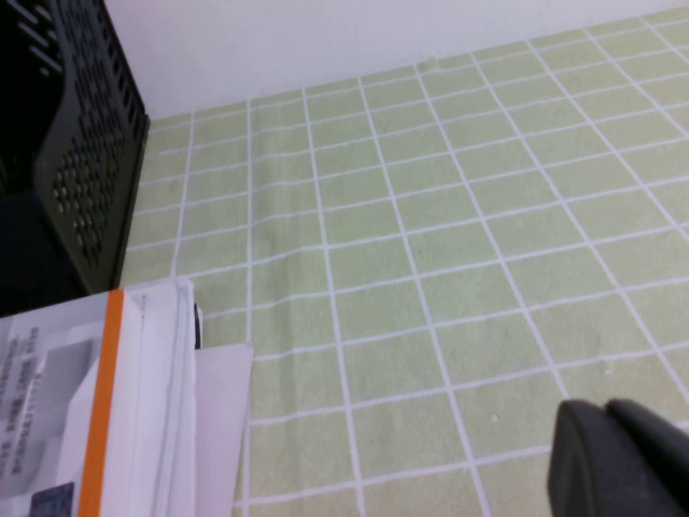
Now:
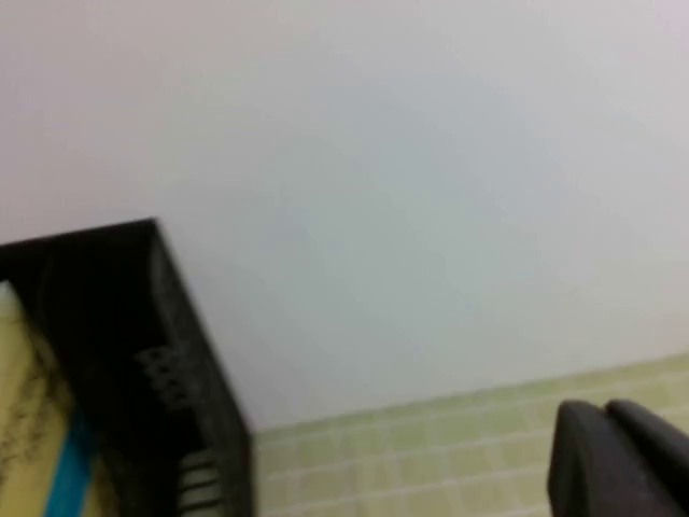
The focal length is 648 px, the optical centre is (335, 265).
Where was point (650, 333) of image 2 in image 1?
out of view
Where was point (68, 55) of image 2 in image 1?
out of view
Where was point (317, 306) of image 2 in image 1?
out of view
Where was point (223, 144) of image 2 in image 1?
out of view
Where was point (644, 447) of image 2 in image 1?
on the gripper
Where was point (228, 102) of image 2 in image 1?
out of view
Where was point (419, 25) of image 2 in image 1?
out of view
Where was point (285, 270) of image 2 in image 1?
out of view
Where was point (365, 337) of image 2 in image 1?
out of view
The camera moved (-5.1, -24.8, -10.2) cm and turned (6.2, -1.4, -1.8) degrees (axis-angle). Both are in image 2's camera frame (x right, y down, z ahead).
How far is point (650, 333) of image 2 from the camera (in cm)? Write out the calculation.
Same point in image 1: out of view, so can't triangulate
Depth by eye ≈ 62.6 cm
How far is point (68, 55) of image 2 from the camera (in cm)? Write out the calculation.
Same point in image 1: out of view, so can't triangulate
Depth by eye ≈ 40.6 cm
